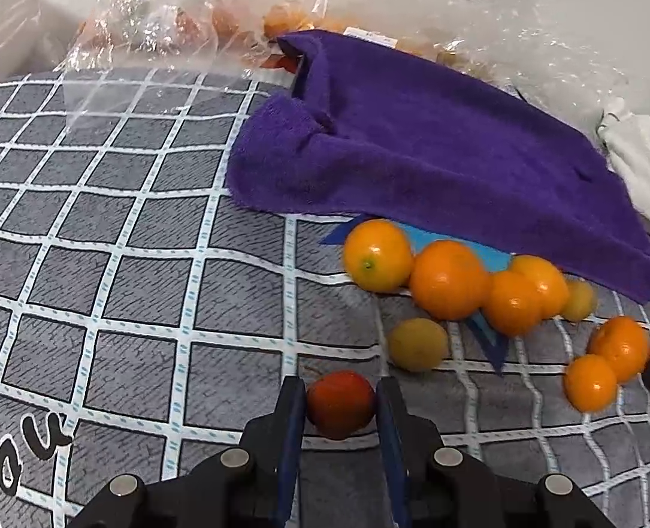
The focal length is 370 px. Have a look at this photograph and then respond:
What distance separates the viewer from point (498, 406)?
0.491ft

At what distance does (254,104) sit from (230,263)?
0.139 m

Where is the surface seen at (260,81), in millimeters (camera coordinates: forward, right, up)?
(280, -54, 153)

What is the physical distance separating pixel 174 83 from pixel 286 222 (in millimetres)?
163

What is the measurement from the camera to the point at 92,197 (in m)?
0.170

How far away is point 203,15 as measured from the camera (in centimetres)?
25.9

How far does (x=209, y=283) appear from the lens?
0.503 ft

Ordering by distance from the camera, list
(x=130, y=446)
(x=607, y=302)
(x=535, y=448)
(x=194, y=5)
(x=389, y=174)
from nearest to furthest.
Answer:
(x=130, y=446)
(x=535, y=448)
(x=389, y=174)
(x=607, y=302)
(x=194, y=5)

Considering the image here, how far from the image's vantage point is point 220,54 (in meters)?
0.269

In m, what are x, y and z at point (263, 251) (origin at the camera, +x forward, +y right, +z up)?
(0.172, -0.029, 0.006)

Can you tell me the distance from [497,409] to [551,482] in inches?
3.85

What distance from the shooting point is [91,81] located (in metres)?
0.224

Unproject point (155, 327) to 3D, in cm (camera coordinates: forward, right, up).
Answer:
(13.7, -6.9, -2.5)

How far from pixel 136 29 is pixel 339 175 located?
237mm

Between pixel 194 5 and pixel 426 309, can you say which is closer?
pixel 426 309

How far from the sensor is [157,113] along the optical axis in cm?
22.5

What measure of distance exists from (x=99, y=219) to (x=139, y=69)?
6.31 inches

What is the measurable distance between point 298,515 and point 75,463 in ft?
0.273

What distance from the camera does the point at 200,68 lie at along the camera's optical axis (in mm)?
261

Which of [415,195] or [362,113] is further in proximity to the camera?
[362,113]

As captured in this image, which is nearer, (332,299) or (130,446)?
(130,446)

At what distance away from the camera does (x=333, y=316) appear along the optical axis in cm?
16.0

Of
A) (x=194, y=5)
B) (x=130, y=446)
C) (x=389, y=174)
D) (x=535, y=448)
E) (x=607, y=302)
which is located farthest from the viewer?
(x=194, y=5)
